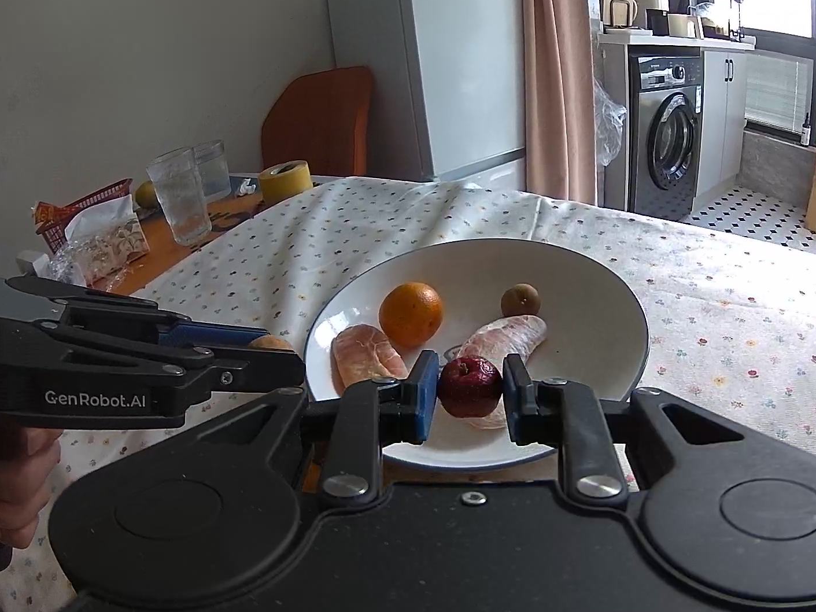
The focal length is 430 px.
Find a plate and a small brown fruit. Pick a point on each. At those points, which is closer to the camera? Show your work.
Plate: at (623, 316), depth ≈ 25.6 cm
Small brown fruit: at (520, 301), depth ≈ 29.1 cm
Comparison: 25.6 < 29.1
Closer: plate
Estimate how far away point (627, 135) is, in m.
1.505
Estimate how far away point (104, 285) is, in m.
0.415
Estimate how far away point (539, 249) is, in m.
0.328
